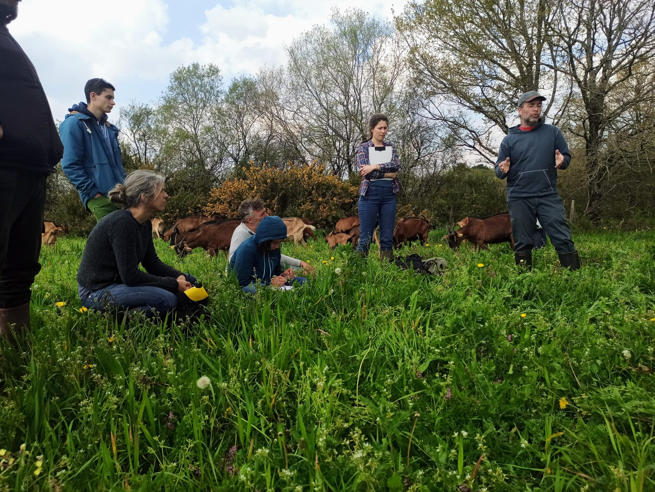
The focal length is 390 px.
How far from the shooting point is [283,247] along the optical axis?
28.9ft

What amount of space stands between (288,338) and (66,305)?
2.13 metres

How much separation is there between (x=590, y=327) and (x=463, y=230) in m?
5.48

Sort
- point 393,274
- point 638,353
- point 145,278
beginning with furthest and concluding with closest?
point 393,274, point 145,278, point 638,353

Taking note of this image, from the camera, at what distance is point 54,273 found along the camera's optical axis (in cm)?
513

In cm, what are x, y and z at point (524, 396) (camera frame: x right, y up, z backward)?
(100, -76, -200)

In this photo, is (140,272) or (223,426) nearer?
(223,426)

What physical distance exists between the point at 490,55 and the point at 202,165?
1564cm

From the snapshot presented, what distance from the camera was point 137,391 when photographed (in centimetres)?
226

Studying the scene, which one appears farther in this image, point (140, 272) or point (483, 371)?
point (140, 272)

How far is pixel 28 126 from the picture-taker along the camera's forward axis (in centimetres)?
221

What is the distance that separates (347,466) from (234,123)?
92.1 feet

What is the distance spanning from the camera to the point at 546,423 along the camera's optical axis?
1.85 m

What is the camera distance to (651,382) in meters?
2.11

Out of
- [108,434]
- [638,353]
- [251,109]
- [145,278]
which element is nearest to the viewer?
[108,434]

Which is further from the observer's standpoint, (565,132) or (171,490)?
(565,132)

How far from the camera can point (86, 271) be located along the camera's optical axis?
3.15 metres

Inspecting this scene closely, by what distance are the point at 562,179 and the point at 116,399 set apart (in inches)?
768

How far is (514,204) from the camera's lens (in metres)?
5.05

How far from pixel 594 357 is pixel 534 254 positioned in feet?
11.9

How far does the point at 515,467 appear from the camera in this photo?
169 cm

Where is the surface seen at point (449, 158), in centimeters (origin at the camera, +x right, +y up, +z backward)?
(562, 404, -1823)

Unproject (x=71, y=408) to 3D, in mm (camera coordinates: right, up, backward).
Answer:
(-1338, -849, -2061)
